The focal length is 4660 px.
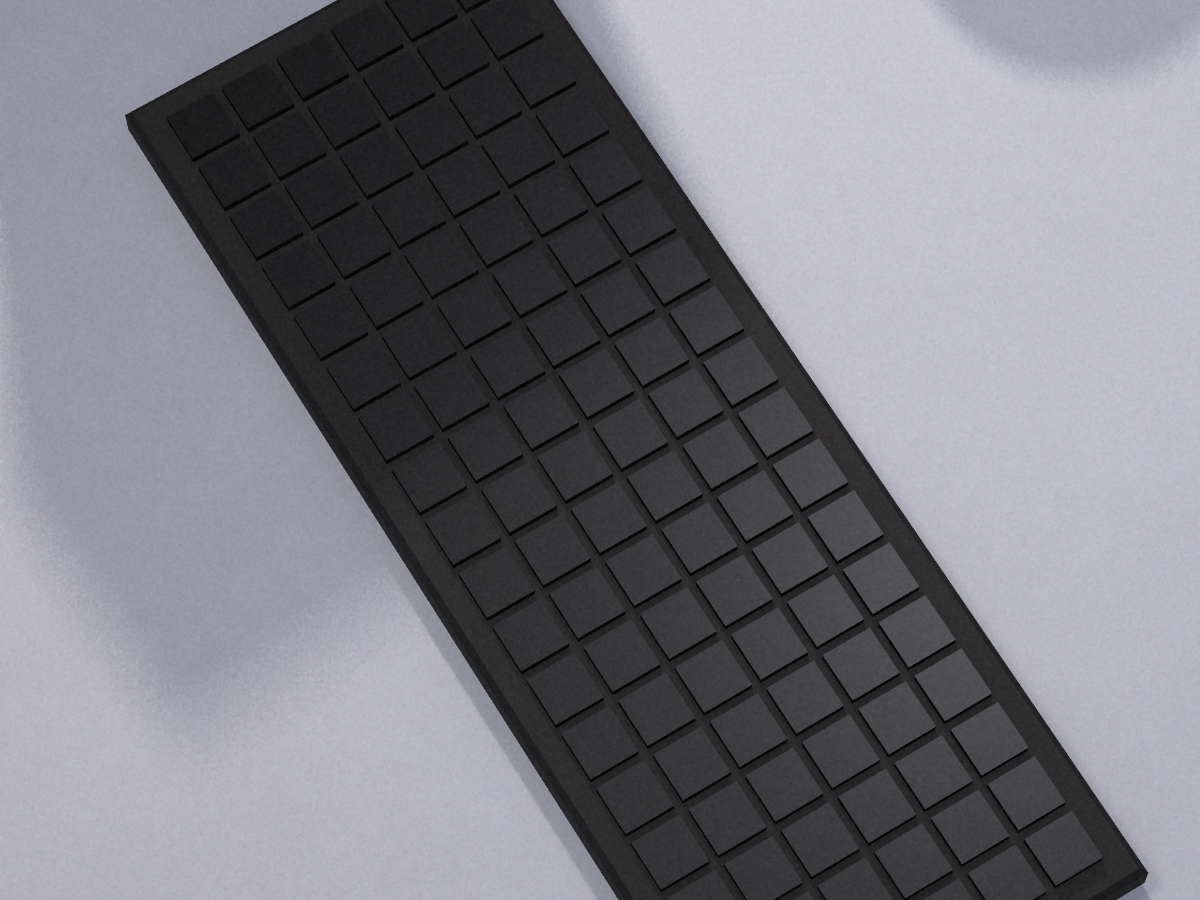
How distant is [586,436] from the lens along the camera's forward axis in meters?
1.36

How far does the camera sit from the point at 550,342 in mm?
1369

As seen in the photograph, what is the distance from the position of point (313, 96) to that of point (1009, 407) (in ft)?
0.75

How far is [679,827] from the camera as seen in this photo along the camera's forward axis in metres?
1.31

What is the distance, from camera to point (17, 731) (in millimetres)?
1343

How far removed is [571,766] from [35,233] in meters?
0.24

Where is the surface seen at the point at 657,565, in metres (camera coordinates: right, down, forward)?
(0.017, 0.033, 1.343)

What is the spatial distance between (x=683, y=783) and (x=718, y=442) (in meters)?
0.10

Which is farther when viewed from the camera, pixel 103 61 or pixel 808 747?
pixel 103 61

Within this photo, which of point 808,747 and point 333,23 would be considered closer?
point 808,747

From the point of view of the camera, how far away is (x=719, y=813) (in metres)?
1.31

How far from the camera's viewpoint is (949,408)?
1.38m

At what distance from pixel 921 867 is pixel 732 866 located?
0.174 ft

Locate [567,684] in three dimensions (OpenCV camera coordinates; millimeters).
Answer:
(-9, 67, 1330)

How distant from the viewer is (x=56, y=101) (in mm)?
1418

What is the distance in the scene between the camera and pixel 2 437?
1.38 meters

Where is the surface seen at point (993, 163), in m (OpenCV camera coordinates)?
(0.119, -0.087, 1.409)

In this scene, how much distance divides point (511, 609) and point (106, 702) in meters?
0.12

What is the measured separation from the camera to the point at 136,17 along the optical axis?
1428 mm

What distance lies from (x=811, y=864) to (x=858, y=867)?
13 mm
